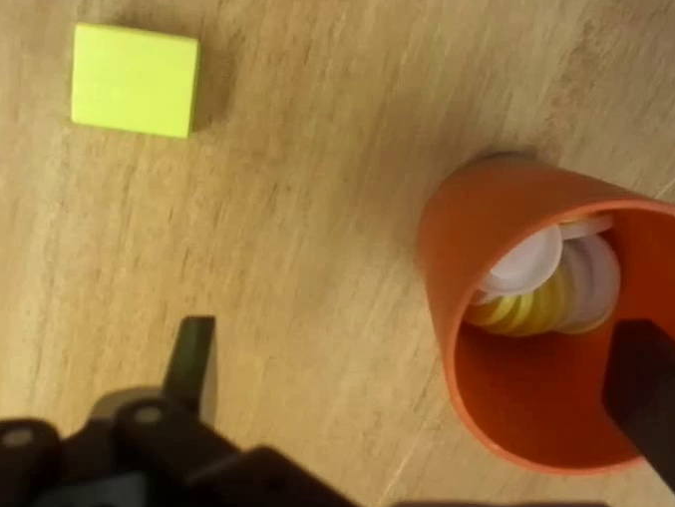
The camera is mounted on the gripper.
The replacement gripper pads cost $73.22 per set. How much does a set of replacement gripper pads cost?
A set costs $73.22.
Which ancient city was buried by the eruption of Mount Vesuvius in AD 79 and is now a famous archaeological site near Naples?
Pompeii
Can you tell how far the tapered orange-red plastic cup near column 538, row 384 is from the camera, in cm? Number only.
22.8
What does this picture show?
It shows an orange-red cup with white and yellow round pieces inside and a yellow-green block on a wooden surface, with dark gripper fingers at the edges.
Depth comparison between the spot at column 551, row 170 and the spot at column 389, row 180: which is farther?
spot at column 389, row 180
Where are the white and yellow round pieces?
They are inside the orange-red cup.
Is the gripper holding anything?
The gripper does not appear to be holding anything, though one finger overlaps the cup's opening in the view.
